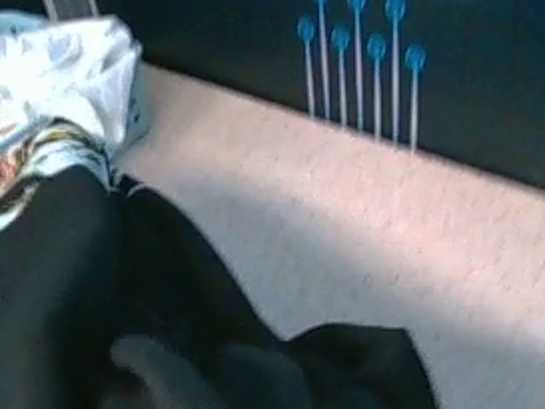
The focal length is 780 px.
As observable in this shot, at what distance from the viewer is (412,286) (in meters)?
0.544

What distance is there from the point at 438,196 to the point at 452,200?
0.039 feet

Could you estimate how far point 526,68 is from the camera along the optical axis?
56.2cm

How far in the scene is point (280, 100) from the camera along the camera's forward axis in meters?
0.755

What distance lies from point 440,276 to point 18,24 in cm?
49.3

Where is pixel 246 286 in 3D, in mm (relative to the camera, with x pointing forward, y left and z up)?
(564, 19, -59)

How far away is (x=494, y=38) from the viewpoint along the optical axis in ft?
1.856

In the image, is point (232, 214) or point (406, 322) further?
point (232, 214)

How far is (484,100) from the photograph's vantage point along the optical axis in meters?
0.600

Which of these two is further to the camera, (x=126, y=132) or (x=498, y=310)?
(x=126, y=132)

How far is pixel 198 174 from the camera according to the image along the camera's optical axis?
68.2cm

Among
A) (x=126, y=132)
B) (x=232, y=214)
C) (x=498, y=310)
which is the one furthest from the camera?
(x=126, y=132)

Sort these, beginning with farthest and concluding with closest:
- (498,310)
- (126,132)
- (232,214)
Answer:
(126,132) > (232,214) > (498,310)

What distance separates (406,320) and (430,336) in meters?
0.021

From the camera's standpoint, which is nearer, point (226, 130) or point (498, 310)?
point (498, 310)

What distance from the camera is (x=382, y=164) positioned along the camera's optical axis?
2.165ft

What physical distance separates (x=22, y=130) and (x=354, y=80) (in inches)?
10.93

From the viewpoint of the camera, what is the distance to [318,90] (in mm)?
715

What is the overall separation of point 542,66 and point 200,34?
1.162 ft

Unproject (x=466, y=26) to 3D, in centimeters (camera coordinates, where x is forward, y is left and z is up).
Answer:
(57.7, -14.2, 13.0)

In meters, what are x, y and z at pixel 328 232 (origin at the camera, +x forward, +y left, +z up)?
(0.601, -0.043, -0.022)

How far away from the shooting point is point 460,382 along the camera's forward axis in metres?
0.476

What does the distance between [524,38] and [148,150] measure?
0.342m
